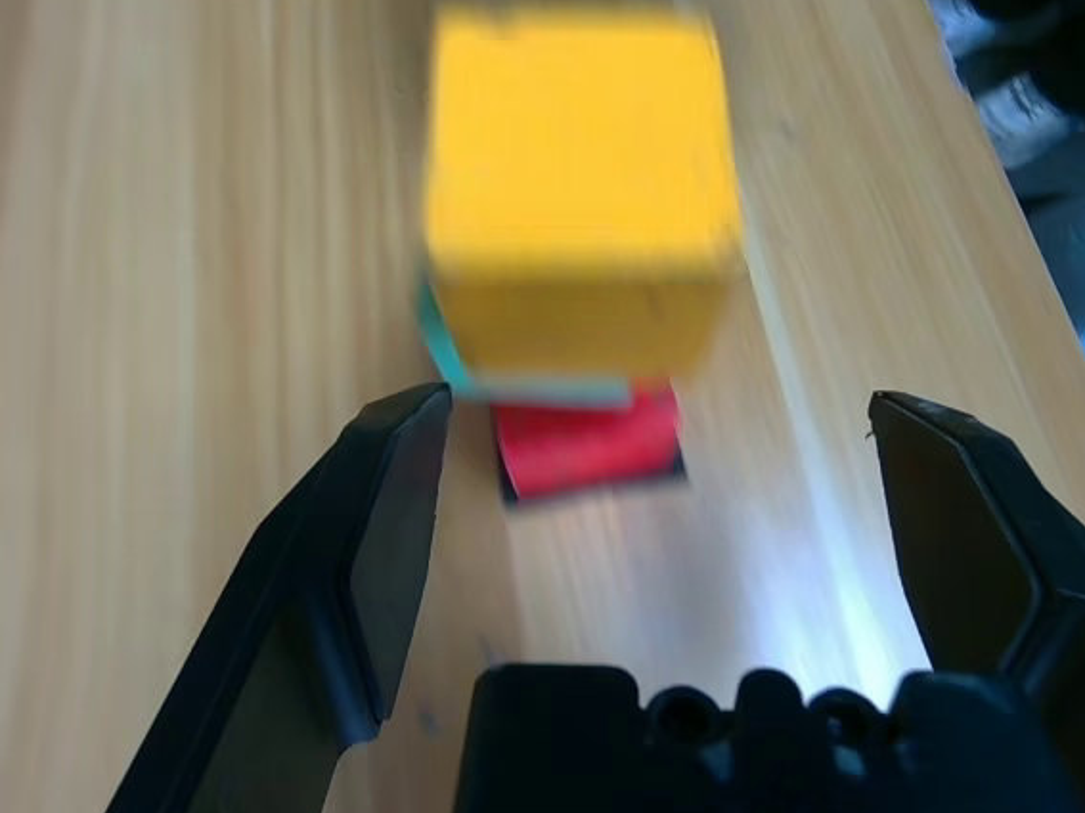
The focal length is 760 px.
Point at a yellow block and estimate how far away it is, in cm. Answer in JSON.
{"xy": [584, 238], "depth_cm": 9.1}
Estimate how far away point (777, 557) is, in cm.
18.7
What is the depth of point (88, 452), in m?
0.189
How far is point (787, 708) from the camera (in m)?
0.062
